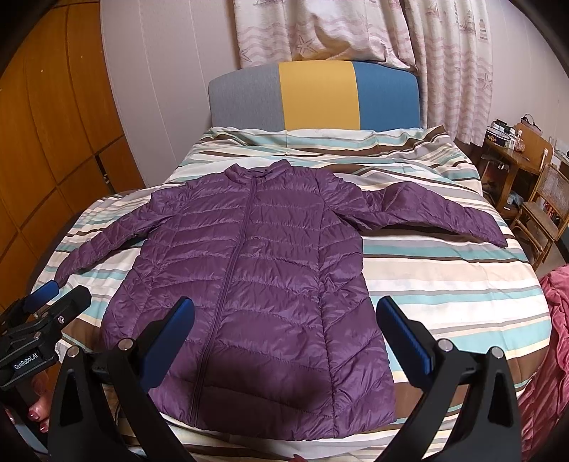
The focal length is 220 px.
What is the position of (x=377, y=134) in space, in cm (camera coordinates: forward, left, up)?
(93.1, -46.5, 51.5)

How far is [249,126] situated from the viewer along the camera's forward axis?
993 mm

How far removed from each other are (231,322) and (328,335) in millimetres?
129

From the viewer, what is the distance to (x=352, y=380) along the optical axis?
207 millimetres

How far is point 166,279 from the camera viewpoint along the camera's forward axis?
13.32 inches

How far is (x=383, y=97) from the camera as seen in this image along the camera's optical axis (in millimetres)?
870

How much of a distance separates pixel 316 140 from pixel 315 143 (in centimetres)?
1.6

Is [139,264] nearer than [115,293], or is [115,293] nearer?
[115,293]

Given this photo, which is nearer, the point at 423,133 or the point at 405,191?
the point at 405,191

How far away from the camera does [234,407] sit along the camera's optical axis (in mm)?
183

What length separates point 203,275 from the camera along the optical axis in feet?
1.110

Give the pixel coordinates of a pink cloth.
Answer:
[554,337]

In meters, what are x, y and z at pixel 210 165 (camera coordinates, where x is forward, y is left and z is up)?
(0.733, 0.268, 0.262)

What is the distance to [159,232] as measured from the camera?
432mm

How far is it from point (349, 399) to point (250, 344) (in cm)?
13.9

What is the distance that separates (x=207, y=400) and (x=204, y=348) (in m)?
0.073

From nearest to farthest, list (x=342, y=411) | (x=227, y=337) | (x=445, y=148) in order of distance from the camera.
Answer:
(x=342, y=411) < (x=227, y=337) < (x=445, y=148)

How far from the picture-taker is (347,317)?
0.906ft
